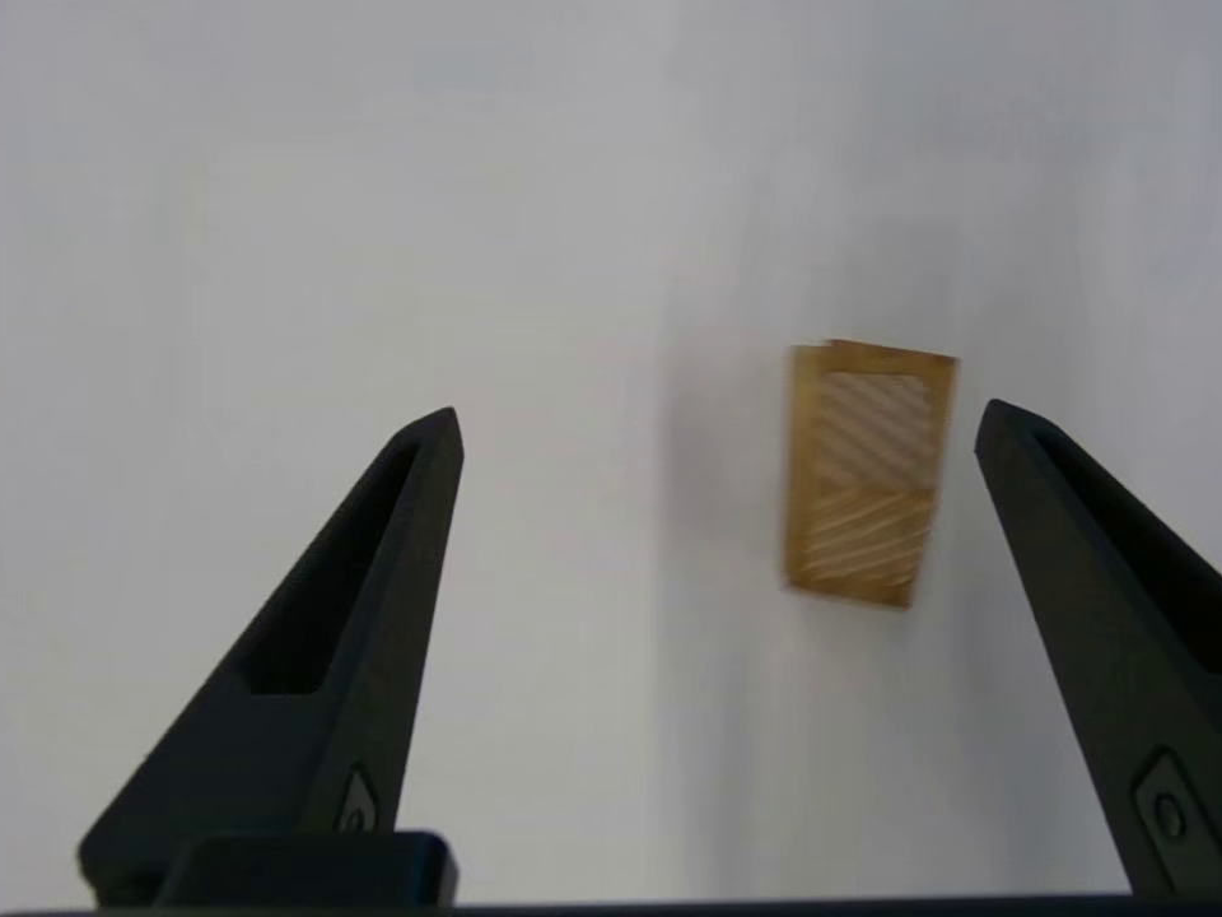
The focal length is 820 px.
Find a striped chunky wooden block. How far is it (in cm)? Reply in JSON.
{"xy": [870, 390], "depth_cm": 19.6}
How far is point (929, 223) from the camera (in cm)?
22.3
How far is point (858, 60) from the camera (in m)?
0.221
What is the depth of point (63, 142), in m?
0.245
